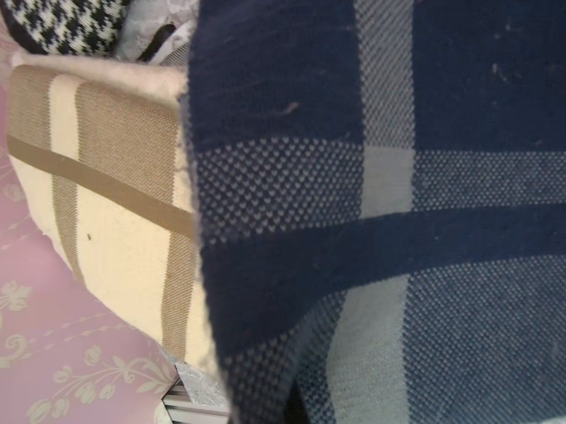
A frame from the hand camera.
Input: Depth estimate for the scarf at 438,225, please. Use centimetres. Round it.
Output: 11 centimetres
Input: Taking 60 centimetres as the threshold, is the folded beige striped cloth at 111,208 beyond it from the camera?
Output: no
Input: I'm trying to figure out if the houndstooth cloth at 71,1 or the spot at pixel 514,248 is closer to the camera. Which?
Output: the spot at pixel 514,248
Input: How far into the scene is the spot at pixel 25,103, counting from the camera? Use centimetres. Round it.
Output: 26 centimetres
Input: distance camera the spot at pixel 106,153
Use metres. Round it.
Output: 0.24 metres
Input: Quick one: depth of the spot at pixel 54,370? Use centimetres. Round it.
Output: 35 centimetres
